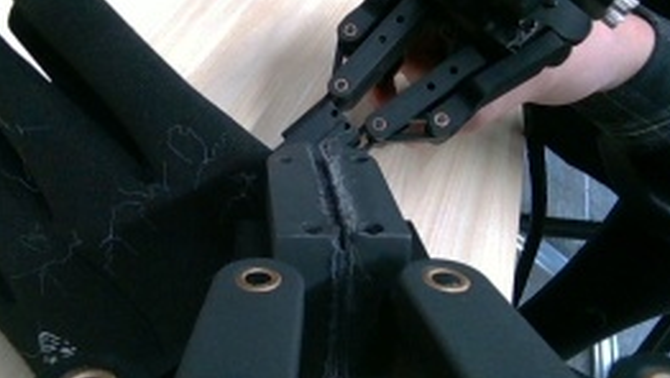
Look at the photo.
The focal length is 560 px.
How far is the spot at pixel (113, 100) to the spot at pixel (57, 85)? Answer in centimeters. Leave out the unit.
2.9
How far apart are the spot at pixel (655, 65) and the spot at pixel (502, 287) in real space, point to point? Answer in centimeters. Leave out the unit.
13.3
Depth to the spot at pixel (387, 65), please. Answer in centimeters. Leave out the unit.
22.1
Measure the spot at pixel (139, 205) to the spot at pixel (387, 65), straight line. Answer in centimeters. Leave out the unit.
12.8
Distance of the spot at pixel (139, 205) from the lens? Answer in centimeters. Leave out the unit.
12.4
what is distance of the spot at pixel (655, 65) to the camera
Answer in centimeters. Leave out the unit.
28.8
